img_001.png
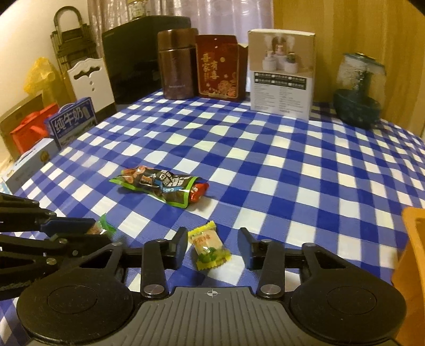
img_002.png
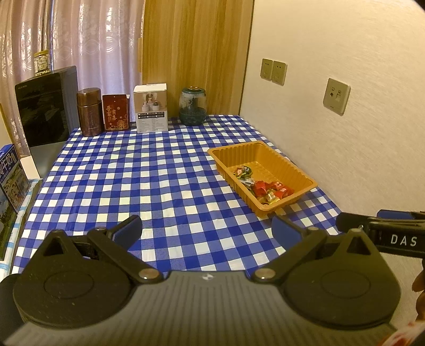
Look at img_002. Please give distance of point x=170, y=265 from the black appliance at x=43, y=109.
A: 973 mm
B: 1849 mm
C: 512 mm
A

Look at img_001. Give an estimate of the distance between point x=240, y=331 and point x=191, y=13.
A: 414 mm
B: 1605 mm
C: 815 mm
B

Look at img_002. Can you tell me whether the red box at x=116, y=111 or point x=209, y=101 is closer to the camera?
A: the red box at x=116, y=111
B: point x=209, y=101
A

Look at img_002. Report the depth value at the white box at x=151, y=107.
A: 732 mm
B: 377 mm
A

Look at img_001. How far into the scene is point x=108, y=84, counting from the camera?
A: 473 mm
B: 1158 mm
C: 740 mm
B

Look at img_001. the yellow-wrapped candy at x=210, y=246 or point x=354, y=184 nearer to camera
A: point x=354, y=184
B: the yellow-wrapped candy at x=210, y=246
B

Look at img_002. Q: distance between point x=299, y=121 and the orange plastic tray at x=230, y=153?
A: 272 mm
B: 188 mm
A

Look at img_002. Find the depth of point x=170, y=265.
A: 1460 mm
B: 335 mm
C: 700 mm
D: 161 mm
B

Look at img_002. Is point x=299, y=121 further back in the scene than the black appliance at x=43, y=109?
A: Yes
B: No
B

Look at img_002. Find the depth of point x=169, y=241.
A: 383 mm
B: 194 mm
A

